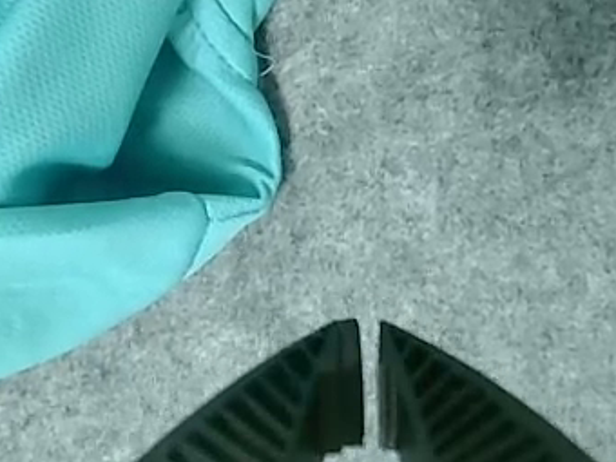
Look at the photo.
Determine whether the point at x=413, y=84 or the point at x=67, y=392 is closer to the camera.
The point at x=413, y=84

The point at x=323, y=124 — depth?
0.214 metres

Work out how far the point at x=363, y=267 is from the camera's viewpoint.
0.227 metres

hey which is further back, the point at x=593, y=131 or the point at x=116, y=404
The point at x=116, y=404

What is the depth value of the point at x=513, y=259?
0.221 metres

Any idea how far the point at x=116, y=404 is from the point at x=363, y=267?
0.085 metres

